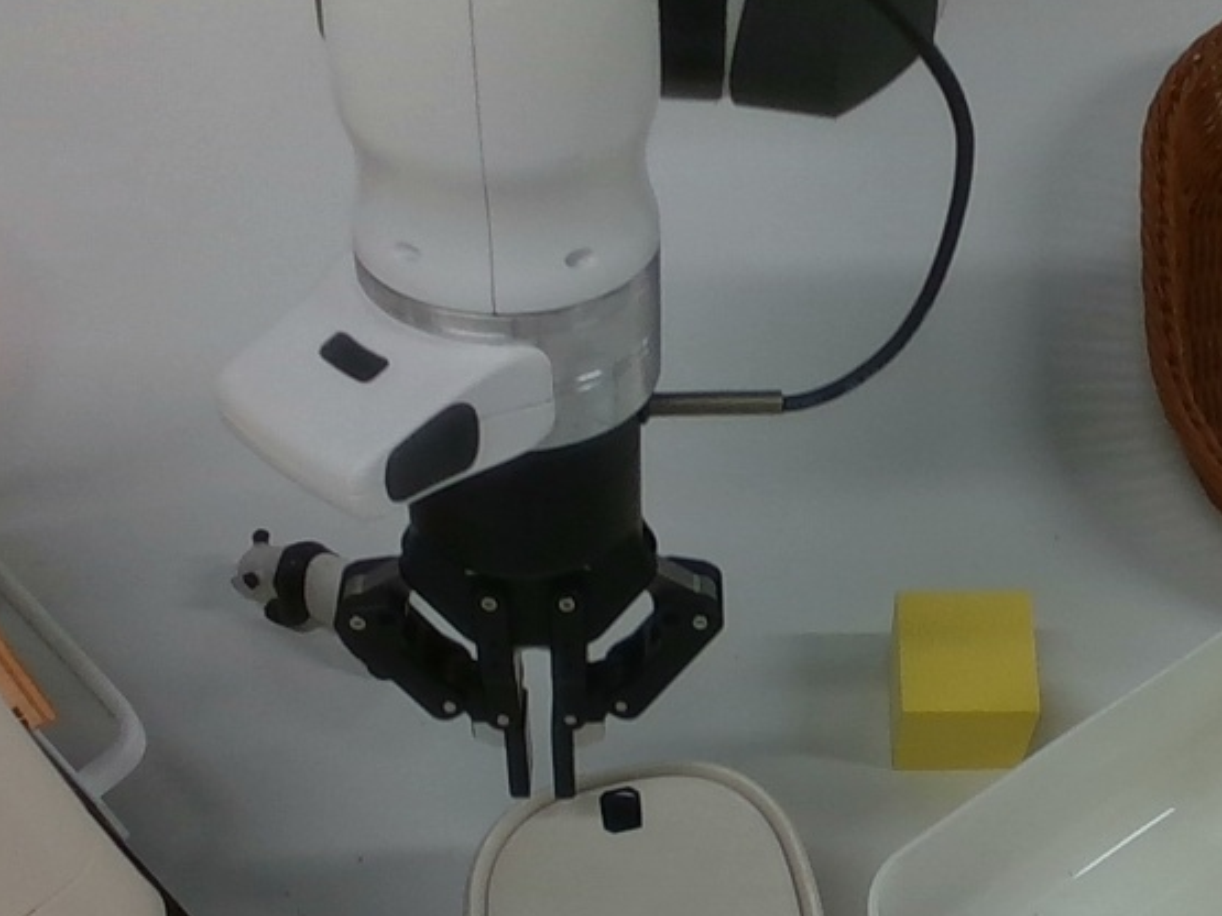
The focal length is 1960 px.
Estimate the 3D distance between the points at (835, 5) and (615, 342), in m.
0.115
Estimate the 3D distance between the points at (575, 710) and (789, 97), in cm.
21.9
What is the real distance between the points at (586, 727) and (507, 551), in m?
0.113
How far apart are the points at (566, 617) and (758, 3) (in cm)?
20.2
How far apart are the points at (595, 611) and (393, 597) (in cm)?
6.8
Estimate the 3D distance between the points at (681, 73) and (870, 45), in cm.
5.8
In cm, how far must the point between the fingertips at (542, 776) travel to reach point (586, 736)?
3.4
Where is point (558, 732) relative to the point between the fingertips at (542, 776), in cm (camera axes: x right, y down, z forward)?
1.0, -1.7, -3.1
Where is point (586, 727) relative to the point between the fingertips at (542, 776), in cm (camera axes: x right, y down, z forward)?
1.9, -1.8, -2.7
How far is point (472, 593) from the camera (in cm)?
63.9
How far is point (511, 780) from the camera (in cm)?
70.9
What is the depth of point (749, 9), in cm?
56.2
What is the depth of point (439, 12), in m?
0.475
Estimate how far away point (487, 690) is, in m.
0.675
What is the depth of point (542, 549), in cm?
60.2
